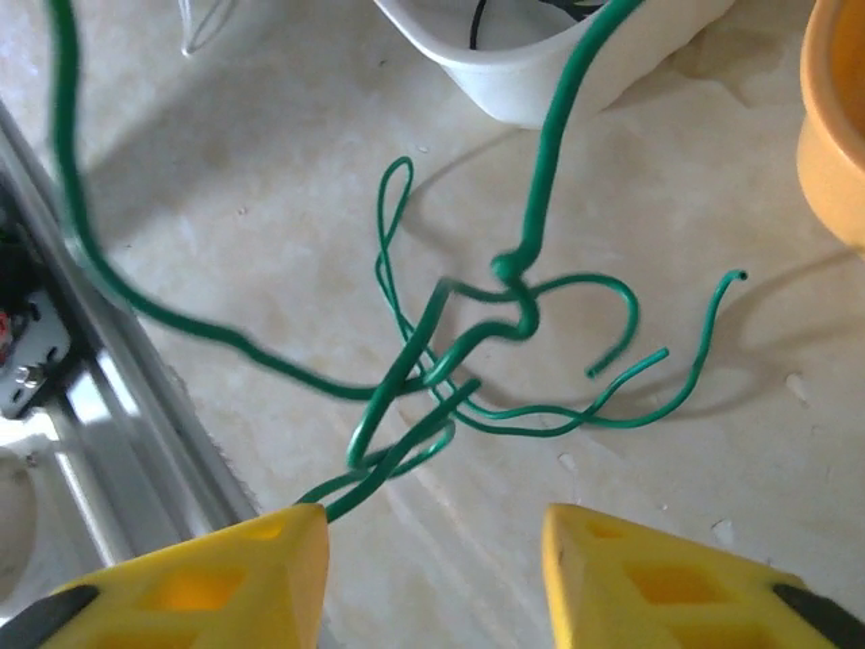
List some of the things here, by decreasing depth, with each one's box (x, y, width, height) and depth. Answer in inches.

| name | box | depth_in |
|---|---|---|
| metal rail | [0, 104, 257, 519] | 11.3 |
| white plastic pot | [376, 0, 358, 128] | 9.3 |
| orange pot | [797, 0, 68, 253] | 5.0 |

